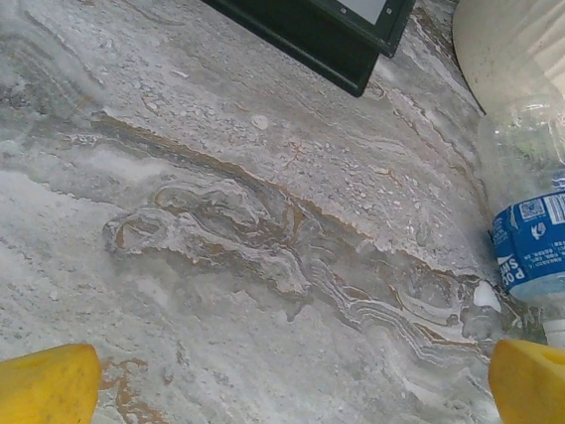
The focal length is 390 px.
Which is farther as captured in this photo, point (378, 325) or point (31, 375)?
point (378, 325)

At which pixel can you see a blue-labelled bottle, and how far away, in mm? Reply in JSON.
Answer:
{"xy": [549, 242], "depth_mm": 215}

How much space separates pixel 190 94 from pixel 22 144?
3.48 inches

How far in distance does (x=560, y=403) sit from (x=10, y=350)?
180mm

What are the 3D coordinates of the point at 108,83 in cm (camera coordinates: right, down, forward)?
(-9.3, -6.9, 21.0)

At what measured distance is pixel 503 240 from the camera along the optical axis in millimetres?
239

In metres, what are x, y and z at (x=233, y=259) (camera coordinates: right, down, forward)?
(-0.025, 0.024, 0.198)

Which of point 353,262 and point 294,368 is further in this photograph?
point 353,262

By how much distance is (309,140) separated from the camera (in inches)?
9.52

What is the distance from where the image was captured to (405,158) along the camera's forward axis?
264mm

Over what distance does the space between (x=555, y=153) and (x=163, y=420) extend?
26.3 centimetres

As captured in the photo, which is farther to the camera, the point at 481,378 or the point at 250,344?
the point at 481,378

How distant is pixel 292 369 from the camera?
187 mm

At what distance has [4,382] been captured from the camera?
0.232ft

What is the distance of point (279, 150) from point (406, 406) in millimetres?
156

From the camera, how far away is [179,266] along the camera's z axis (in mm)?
187

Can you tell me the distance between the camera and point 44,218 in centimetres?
17.5

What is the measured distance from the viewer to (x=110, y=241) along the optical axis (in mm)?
181
